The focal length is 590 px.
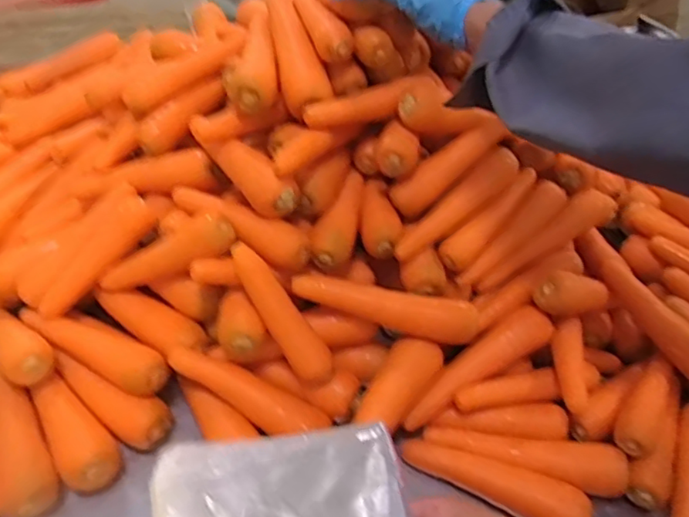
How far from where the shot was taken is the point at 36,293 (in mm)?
658

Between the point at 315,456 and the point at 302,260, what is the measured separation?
0.647 ft

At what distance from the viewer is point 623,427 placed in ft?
1.988

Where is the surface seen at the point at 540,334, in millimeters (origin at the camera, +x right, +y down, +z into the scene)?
(219, 85, 653)

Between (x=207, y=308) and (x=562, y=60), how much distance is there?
42.6 cm

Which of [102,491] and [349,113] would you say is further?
[349,113]

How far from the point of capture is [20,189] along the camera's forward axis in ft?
2.502

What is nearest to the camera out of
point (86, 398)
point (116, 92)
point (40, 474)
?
point (40, 474)

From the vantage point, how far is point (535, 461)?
595 millimetres

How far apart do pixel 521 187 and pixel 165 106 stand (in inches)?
17.08

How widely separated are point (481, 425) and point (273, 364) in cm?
23.2

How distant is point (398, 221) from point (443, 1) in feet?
0.773

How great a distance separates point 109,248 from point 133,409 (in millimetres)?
172

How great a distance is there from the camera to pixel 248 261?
23.25 inches

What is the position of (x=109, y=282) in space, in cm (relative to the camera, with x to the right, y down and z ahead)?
(-25.8, 2.7, 66.5)

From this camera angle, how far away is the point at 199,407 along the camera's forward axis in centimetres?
62.9

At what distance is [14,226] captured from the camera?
736mm

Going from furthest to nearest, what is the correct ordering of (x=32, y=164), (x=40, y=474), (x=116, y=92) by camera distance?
(x=32, y=164) > (x=116, y=92) > (x=40, y=474)

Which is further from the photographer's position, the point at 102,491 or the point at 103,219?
the point at 103,219

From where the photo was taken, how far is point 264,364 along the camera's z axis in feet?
2.087

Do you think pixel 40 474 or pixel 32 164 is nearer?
pixel 40 474

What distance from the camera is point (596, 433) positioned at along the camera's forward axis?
620mm

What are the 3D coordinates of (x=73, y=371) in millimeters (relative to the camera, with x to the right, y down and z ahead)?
(-282, 118, 632)
